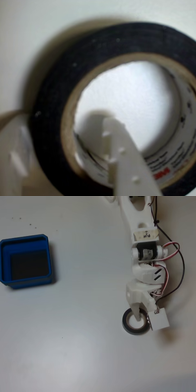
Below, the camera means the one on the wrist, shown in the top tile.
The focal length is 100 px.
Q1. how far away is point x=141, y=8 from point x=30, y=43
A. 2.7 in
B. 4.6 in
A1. B

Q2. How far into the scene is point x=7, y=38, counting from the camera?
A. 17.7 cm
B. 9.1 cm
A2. B

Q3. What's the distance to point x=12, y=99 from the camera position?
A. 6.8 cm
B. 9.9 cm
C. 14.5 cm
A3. B

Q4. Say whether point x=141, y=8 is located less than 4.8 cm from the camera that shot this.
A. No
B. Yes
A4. A

